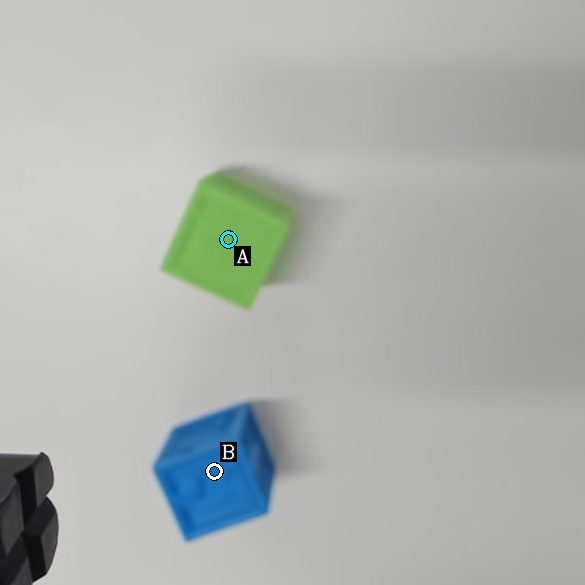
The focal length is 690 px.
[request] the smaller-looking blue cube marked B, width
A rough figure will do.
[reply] 7 centimetres
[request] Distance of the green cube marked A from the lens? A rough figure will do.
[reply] 38 centimetres
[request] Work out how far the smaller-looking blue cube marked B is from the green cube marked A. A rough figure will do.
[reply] 14 centimetres
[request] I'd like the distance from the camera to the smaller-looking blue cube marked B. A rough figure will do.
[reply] 41 centimetres
